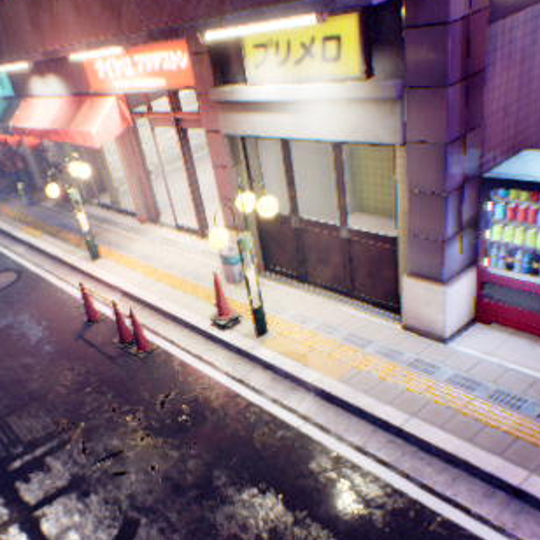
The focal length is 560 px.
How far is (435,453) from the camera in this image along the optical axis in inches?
251

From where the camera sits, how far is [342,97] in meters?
7.57

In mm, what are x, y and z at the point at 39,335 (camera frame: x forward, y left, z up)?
(10573, 4610, -1317)

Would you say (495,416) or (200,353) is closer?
(495,416)

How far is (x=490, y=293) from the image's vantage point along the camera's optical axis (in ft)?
26.2

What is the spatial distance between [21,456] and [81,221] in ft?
21.1

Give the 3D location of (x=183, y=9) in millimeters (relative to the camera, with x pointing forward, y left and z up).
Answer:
(7785, 1190, 3245)

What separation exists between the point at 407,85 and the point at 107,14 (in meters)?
4.88

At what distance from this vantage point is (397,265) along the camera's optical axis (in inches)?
330

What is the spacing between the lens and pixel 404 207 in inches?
309

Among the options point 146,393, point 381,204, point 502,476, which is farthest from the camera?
point 381,204

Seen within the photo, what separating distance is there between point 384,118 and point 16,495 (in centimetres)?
662

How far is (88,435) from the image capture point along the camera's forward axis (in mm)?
7578

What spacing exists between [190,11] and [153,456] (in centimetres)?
573

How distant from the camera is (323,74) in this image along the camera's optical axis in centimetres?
779

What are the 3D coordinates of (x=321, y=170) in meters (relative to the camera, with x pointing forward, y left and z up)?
(11.71, -0.90, 1.80)

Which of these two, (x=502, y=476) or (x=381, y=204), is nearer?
(x=502, y=476)

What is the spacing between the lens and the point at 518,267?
7741mm

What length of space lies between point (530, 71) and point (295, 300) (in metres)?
4.33

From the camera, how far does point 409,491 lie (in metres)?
6.03

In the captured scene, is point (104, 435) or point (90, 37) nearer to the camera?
point (104, 435)

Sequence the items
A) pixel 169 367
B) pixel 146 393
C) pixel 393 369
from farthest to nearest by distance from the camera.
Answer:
1. pixel 169 367
2. pixel 146 393
3. pixel 393 369

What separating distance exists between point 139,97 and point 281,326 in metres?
11.6
